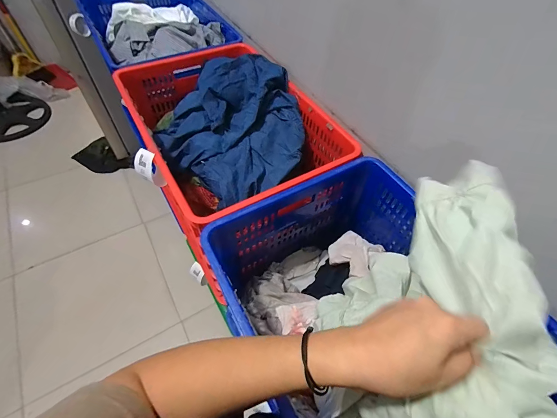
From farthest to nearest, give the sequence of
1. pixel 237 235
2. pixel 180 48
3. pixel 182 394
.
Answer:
pixel 180 48 → pixel 237 235 → pixel 182 394

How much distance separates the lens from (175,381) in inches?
10.05

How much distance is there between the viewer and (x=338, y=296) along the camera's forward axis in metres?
0.59

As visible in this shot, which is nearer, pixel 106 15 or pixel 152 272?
pixel 106 15

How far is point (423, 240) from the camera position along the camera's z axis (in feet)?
1.09

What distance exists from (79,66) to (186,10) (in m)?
0.63

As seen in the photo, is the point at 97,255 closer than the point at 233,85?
No

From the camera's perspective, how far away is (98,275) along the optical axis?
5.126 ft

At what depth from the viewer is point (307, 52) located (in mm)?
1074

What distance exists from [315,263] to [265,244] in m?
0.19

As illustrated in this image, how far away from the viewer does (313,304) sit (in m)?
0.59

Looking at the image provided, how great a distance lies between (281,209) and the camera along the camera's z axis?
59.7cm

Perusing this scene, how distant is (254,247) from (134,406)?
17.06 inches

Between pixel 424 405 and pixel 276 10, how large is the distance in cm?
116.2

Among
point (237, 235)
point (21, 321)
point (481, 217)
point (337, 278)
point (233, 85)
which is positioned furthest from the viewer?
point (21, 321)

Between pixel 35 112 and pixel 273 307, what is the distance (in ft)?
8.41

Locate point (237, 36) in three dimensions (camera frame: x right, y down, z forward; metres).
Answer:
(-0.139, -0.593, 0.980)

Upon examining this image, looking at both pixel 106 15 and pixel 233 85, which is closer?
pixel 233 85

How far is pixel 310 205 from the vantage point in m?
0.65

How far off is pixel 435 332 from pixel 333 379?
8.8 cm

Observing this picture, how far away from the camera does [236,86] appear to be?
0.81 metres

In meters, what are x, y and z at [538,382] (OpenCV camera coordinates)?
(0.218, 0.145, 0.234)

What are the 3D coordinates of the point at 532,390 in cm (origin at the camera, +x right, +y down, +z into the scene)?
(21.0, 14.9, 23.1)
